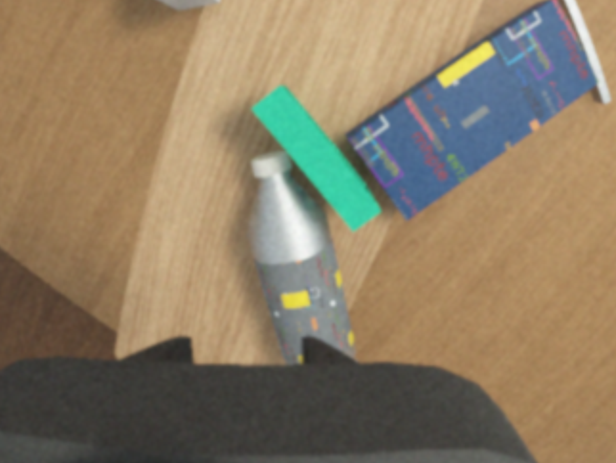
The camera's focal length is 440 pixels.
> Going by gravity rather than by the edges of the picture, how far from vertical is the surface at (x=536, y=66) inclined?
90°
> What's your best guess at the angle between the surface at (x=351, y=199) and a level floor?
0°
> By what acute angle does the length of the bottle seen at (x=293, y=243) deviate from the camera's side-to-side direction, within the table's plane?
77°
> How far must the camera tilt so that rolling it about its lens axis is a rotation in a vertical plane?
71°
